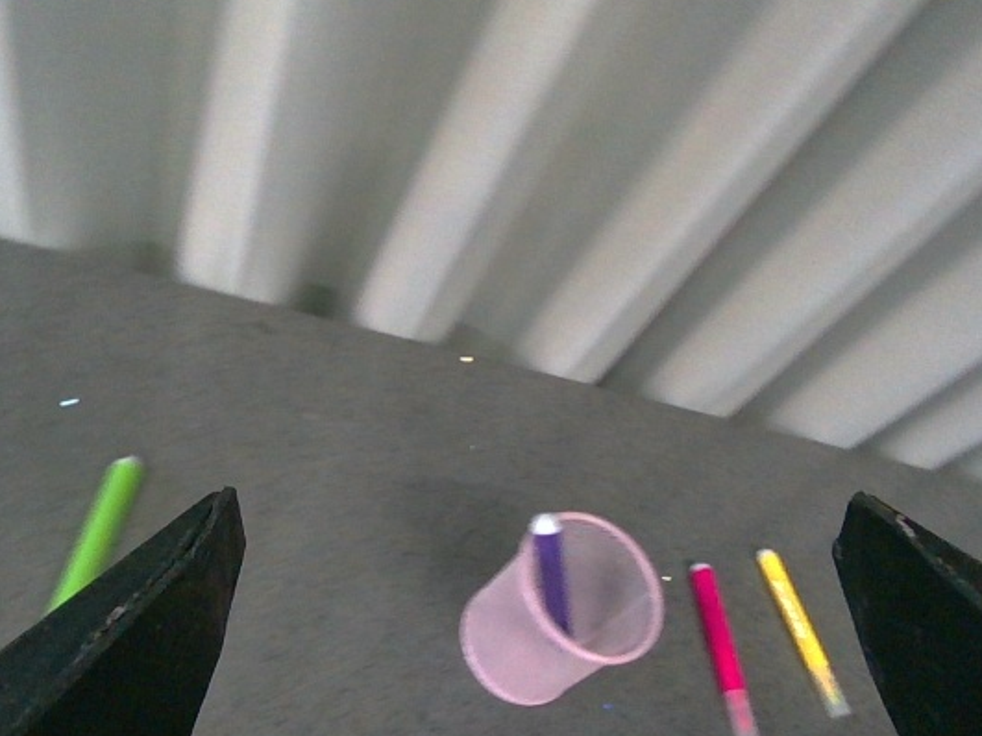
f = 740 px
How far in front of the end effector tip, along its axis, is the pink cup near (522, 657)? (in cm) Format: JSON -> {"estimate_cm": 20.0}
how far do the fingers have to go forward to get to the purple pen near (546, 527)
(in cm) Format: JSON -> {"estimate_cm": 22.9}
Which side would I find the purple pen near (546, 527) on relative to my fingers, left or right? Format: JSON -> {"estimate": "right"}
